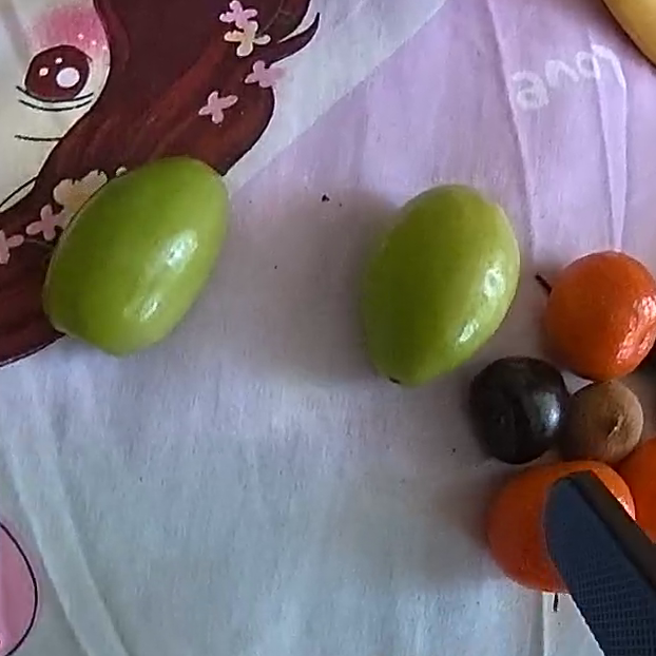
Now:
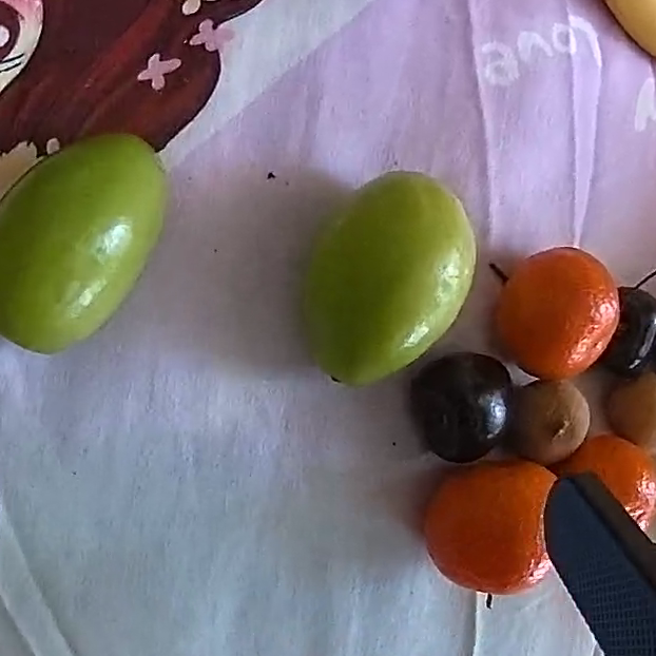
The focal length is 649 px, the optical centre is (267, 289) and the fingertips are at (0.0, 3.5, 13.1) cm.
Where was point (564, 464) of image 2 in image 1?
[623, 463]
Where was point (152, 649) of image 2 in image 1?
out of view
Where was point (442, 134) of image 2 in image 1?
[481, 156]
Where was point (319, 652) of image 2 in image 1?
out of view
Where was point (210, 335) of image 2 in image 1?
[272, 345]
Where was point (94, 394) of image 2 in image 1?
[160, 403]
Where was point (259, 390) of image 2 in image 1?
[321, 398]
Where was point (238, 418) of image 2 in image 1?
[301, 425]
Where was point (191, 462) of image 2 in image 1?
[255, 468]
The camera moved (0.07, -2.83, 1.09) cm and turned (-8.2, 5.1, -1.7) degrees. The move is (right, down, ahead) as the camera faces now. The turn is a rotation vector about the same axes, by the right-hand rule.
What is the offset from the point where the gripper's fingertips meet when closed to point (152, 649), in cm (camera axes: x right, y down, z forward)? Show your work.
Same point in image 1: out of view, so can't triangulate
Depth ≈ 20.1 cm
Right of the camera ≈ -4.0 cm
Down from the camera ≈ 12.7 cm
From the fingertips = (right, down, depth) - fingertips = (-4.0, 12.7, 20.1) - (0.0, 3.5, 13.1) = (-4.0, 9.2, 7.0) cm
Between the fingers? no
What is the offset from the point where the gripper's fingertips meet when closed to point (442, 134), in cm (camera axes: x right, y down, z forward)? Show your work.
Same point in image 1: (481, 156)
Lens distortion: large, but it has little effect on this depth
With the camera's turn undone = (481, 156) rotated by (8.2, -5.1, 1.7) degrees = (431, 66)
Disparity in y = 66 - 134 = -68 px
Pixels from centre = 66 - 289 = -223 px
Depth = (focal length * move down - pixels from centre * move ahead) / disparity = (649 * (-2.83) - (-223) * 1.09) / (-68) = (-1836.67 - (-243.07)) / (-68) = -1593.6 / (-68) = 23.4 cm
Right of the camera ≈ 6.7 cm
Down from the camera ≈ -5.9 cm
From the fingertips = (right, down, depth) - fingertips = (6.7, -5.9, 23.4) - (0.0, 3.5, 13.1) = (6.7, -9.4, 10.3) cm
Between the fingers? no
